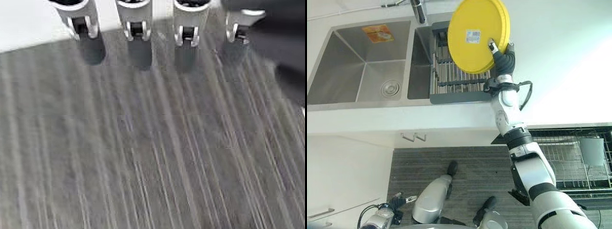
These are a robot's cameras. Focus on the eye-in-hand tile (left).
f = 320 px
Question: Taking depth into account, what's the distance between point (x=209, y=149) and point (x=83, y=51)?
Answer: 0.503 m

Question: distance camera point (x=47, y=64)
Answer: 0.739 m

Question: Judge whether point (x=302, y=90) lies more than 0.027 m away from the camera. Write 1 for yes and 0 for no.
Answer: 1

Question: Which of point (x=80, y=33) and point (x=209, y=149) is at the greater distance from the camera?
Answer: point (x=209, y=149)

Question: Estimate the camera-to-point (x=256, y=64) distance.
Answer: 0.684 m

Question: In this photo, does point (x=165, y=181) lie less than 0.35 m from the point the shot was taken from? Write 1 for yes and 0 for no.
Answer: 0

